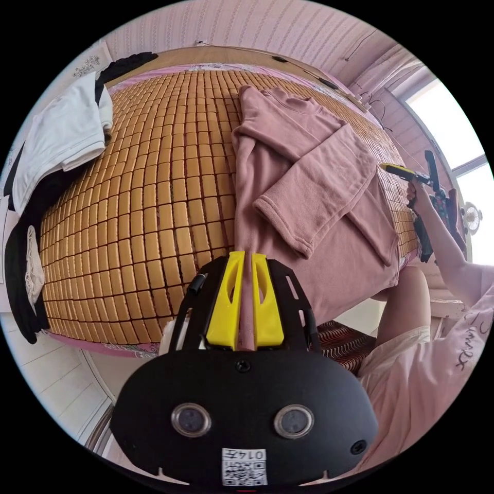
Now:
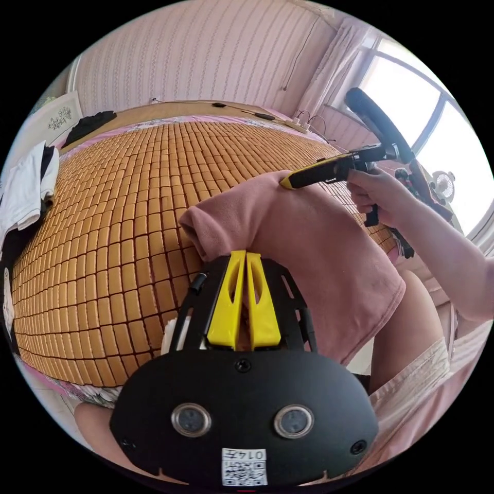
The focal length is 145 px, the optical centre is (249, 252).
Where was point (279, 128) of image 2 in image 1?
[342, 100]
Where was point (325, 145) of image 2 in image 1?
[381, 131]
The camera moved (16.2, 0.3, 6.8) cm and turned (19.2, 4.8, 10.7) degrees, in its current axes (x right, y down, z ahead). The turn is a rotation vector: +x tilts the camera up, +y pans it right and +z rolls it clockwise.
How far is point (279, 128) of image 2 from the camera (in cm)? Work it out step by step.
In image 1: (342, 100)
Lens distortion: too large to triangulate
Estimated depth ≈ 70.0 cm
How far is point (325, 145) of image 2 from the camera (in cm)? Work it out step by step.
In image 1: (381, 131)
Lens distortion: too large to triangulate
Estimated depth ≈ 80.4 cm
